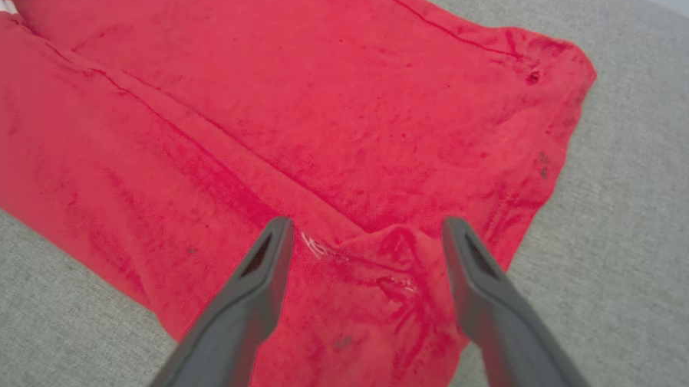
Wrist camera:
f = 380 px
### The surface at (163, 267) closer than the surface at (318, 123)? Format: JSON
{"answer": true}

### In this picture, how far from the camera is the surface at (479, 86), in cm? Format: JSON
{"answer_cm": 21.2}

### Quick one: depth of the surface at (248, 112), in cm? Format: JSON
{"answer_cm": 20.0}

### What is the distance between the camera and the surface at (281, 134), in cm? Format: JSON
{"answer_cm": 19.4}

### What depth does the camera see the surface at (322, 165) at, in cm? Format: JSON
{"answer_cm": 18.7}

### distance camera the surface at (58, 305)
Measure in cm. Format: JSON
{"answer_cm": 16.7}

